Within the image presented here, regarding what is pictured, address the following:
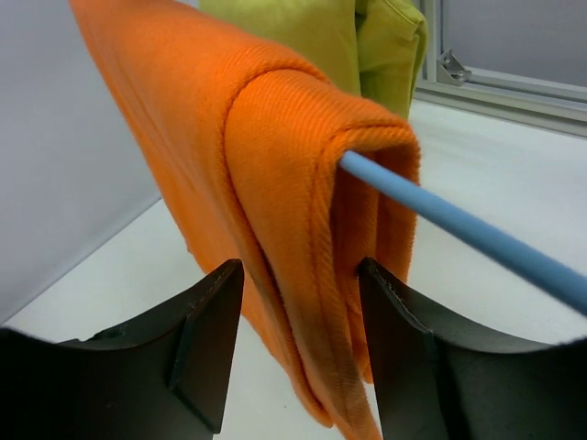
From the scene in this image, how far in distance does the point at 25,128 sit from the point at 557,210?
2.298ft

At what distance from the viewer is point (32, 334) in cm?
53.4

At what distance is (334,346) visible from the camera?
0.123 m

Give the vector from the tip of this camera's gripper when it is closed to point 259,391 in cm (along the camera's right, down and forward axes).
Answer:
(-4.3, 16.5, 23.3)

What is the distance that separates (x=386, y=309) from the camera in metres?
0.101

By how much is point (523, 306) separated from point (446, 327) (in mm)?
349

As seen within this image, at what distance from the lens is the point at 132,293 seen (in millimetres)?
525

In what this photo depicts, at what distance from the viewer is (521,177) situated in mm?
454

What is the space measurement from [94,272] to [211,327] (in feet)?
1.882

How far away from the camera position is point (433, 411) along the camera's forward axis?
0.066 m

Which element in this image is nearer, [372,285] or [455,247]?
[372,285]

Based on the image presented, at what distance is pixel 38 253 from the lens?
581mm

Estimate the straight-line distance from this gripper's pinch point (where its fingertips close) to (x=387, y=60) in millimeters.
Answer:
203

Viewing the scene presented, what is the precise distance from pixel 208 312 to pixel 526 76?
0.709 metres

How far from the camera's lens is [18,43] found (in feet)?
1.491

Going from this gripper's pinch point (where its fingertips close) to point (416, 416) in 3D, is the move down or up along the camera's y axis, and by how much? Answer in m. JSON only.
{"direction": "down", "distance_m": 0.023}

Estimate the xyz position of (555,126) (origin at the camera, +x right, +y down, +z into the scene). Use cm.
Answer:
(35.1, -12.9, 48.4)

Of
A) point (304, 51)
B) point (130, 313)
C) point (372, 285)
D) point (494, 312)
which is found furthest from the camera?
point (130, 313)

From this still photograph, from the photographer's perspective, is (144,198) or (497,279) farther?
(144,198)

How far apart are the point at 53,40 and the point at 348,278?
553 mm

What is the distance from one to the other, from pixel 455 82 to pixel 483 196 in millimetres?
204

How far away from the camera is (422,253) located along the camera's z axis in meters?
0.428

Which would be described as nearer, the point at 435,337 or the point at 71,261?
the point at 435,337

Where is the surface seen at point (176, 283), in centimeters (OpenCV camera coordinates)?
(-17.5, 9.1, 51.3)

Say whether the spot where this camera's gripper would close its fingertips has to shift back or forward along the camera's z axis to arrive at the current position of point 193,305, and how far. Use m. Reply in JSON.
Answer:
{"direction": "back", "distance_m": 0.056}

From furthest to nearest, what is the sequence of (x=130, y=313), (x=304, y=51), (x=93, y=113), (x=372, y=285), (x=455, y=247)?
1. (x=93, y=113)
2. (x=130, y=313)
3. (x=455, y=247)
4. (x=304, y=51)
5. (x=372, y=285)

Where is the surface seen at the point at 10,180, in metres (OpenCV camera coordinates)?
(-0.417, -0.059, 0.513)
